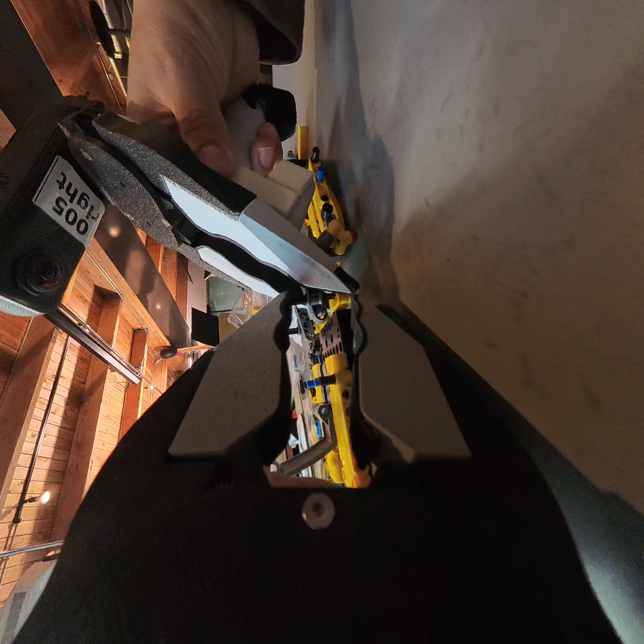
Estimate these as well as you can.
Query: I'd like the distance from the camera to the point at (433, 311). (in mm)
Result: ~104 mm
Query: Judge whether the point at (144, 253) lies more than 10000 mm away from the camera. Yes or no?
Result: no
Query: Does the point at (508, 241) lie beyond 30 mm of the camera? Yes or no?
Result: yes
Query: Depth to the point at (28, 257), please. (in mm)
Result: ~127 mm
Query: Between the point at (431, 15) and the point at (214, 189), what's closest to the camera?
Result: the point at (431, 15)
